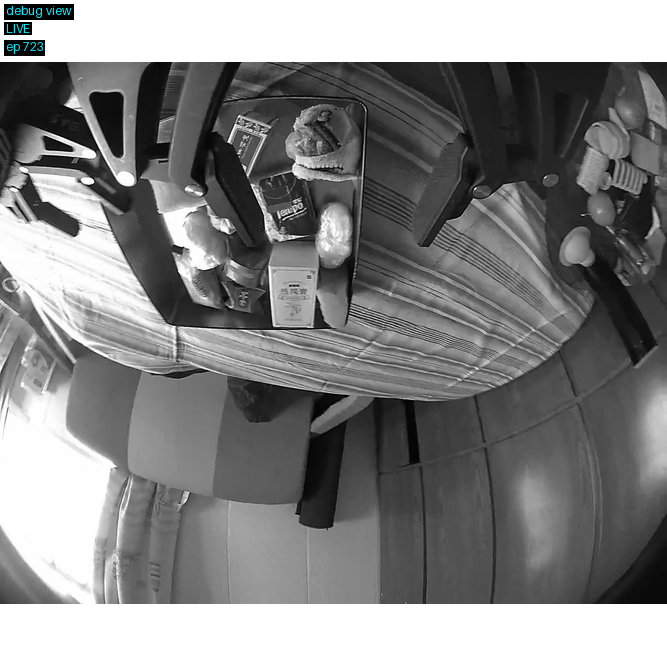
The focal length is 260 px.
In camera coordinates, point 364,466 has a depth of 1275 millimetres.
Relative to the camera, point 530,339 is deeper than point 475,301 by 98 millimetres.
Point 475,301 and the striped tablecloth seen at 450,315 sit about 52 millimetres from each other.
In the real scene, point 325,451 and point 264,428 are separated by 313 millimetres, point to point.
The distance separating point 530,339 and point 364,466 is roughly 1178 millimetres.
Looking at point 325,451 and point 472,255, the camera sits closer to point 472,255.
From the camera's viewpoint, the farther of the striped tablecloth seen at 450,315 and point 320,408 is point 320,408.
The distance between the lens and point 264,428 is 940 millimetres.
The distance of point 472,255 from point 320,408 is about 956 millimetres.
